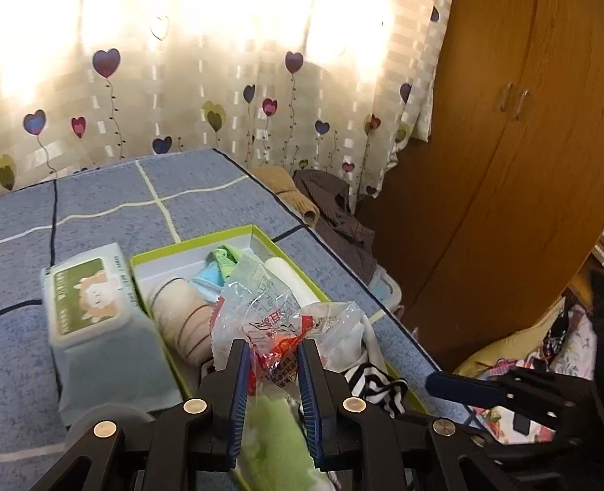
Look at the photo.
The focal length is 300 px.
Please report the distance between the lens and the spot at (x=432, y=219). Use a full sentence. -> The z-distance from the camera to the spot at (x=432, y=219) is 94.0 centimeters.
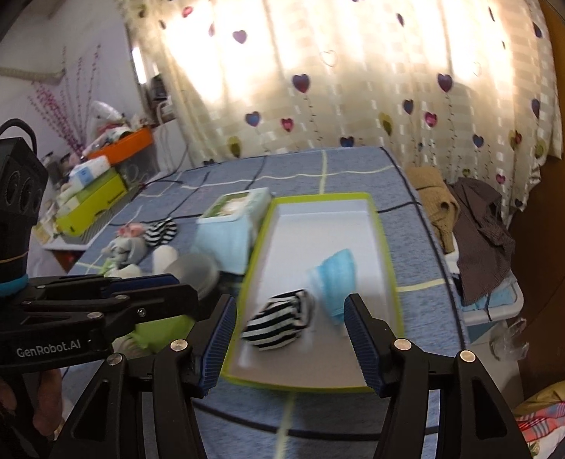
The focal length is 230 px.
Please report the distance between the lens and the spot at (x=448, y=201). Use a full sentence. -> The z-distance from the camera to the spot at (x=448, y=201) is 42.9 centimeters.
